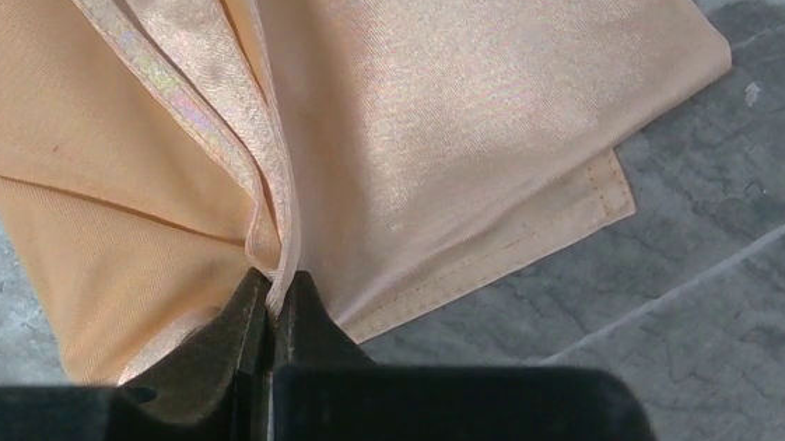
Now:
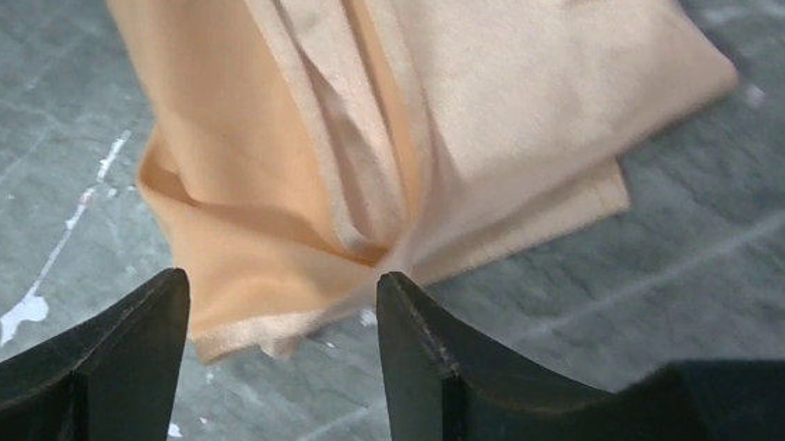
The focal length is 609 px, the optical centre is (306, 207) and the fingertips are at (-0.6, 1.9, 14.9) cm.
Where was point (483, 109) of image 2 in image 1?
[446, 93]
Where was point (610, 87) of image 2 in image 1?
[595, 70]
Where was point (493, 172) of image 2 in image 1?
[459, 175]
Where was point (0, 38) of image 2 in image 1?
out of view
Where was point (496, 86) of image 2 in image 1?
[458, 63]
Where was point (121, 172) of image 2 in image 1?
out of view
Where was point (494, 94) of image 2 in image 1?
[458, 74]
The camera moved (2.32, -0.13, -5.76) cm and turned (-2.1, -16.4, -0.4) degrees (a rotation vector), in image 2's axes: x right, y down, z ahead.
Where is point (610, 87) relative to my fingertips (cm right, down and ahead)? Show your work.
In image 1: (595, 70)
Lens distortion: small
With the camera's turn undone = (595, 70) rotated by (2.1, 16.4, 0.4) degrees = (857, 17)
Parallax in x = 857 - 610 = 247 px
Pixels from centre = 857 - 306 = 551 px
Depth = (focal length * move right - pixels from centre * move ahead) / parallax = (609 * 2.32 - 551 * (-5.76)) / 247 = (1412.88 - (-3173.76)) / 247 = 4586.64 / 247 = 18.6 cm
Right of the camera = (x - centre x) * depth / focal length = (610 - 306) * 18.6 / 609 = 9.3 cm
Down from the camera = (y - centre y) * depth / focal length = (87 - 207) * 18.6 / 609 = -3.7 cm
Offset = (right, down, depth) - fingertips = (9.3, -3.7, 18.6) - (-0.6, 1.9, 14.9) = (9.9, -5.6, 3.7) cm
Between the fingers? no
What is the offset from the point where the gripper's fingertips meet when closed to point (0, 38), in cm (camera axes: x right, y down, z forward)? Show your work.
In image 1: out of view, so can't triangulate
Depth: about 25.4 cm
Right of the camera = (x - centre x) * depth / focal length = (0 - 306) * 25.4 / 609 = -12.8 cm
Down from the camera = (y - centre y) * depth / focal length = (38 - 207) * 25.4 / 609 = -7.0 cm
Offset = (right, down, depth) - fingertips = (-12.8, -7.0, 25.4) - (-0.6, 1.9, 14.9) = (-12.2, -8.9, 10.5) cm
Between the fingers? no
